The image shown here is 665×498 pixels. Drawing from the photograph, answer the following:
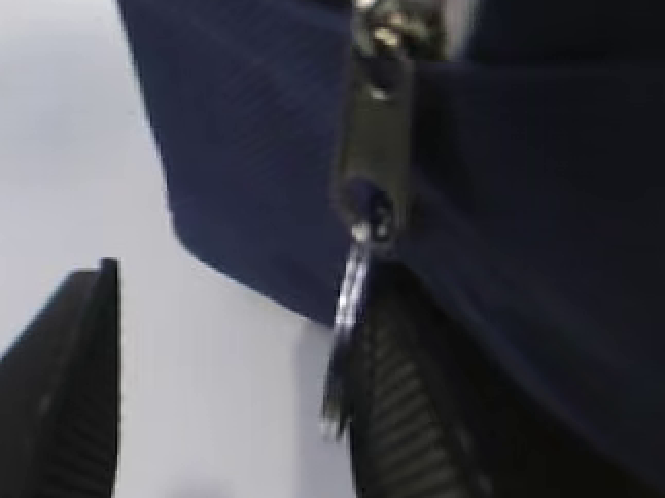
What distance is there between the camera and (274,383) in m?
0.19

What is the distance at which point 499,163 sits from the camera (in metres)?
0.10

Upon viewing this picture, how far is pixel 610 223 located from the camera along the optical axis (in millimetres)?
101

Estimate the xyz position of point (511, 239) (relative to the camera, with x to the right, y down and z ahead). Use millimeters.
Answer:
(18, -1, 107)

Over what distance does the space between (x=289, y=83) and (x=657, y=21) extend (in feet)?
0.14

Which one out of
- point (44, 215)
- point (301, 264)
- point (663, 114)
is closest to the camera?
point (663, 114)

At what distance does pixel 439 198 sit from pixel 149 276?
0.367 ft

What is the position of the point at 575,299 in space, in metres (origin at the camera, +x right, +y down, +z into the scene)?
(0.025, 0.005, 0.111)

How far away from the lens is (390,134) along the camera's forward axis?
100mm

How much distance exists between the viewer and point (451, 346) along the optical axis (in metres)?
0.10

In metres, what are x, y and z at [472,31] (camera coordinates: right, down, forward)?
(0.012, -0.018, 0.086)

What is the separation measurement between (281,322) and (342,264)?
0.05 meters

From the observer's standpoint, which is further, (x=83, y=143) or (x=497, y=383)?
(x=83, y=143)

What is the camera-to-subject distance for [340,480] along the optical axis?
17.7 cm

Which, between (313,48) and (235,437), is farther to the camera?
(235,437)

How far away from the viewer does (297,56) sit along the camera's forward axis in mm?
107

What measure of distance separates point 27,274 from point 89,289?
0.11m

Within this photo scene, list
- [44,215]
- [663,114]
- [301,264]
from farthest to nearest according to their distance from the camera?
[44,215]
[301,264]
[663,114]

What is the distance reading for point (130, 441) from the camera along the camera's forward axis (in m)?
0.19

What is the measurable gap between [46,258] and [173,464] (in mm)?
58

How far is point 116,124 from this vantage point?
23.4cm

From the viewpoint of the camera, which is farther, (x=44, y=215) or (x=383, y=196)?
(x=44, y=215)

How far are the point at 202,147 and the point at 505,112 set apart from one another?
6.1 cm
